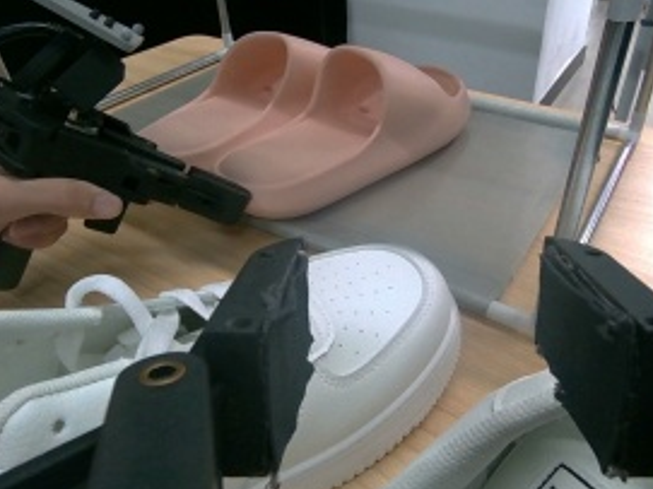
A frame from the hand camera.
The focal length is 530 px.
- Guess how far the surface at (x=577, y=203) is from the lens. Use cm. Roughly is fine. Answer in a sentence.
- The camera is separated from the surface at (x=577, y=203) by 22 centimeters.
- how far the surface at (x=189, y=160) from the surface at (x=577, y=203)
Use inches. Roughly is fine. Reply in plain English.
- Straight-line distance, the surface at (x=189, y=160) to the surface at (x=577, y=203): 11 inches.
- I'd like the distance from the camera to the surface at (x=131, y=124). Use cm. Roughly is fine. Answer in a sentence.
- The distance between the lens and the surface at (x=131, y=124) is 52 centimeters.
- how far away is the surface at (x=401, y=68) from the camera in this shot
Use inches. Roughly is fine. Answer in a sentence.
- From where the picture was taken, the surface at (x=401, y=68) is about 16 inches away.
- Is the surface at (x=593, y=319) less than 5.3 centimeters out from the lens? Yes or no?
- No
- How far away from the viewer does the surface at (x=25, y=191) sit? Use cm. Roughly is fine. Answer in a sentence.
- From the lens, the surface at (x=25, y=191) is about 27 centimeters away.
